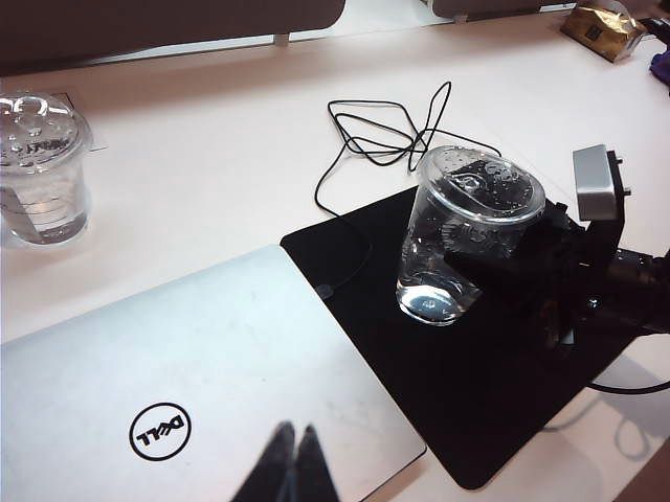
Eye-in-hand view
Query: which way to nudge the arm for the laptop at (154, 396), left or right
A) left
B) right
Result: A
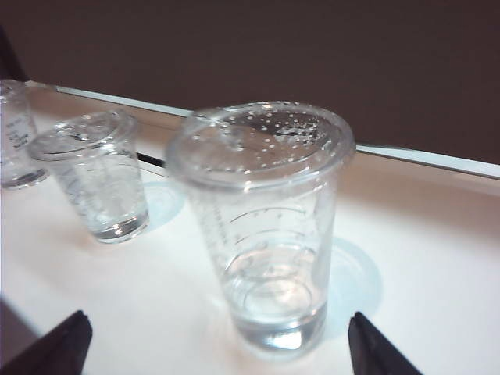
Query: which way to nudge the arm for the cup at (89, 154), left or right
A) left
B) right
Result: A
